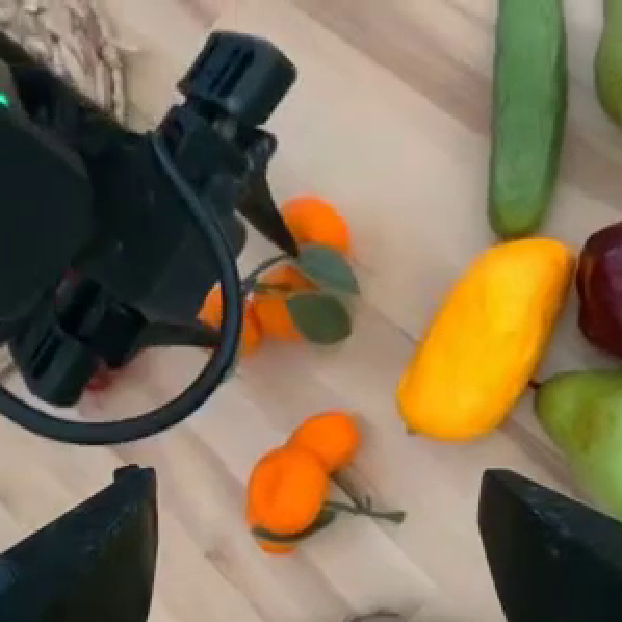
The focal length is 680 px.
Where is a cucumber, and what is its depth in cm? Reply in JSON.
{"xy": [527, 105], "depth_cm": 34.1}
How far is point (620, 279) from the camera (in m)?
0.295
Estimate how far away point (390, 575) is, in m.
0.378
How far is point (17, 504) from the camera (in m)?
0.482
